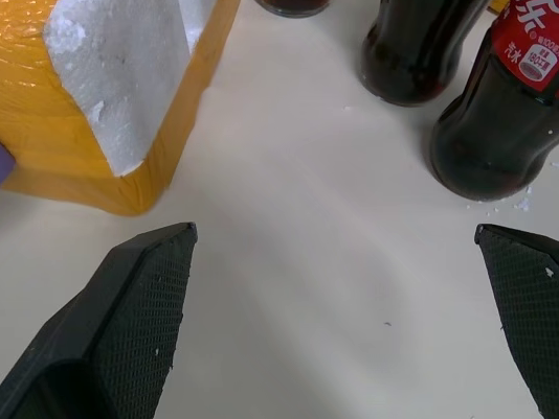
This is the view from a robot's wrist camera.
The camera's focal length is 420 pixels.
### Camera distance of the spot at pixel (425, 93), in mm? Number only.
226

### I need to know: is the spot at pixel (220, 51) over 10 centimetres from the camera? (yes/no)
yes

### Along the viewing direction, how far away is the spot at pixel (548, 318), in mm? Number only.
73

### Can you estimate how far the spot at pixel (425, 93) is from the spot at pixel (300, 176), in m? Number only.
0.086

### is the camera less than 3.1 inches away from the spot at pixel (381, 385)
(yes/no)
no

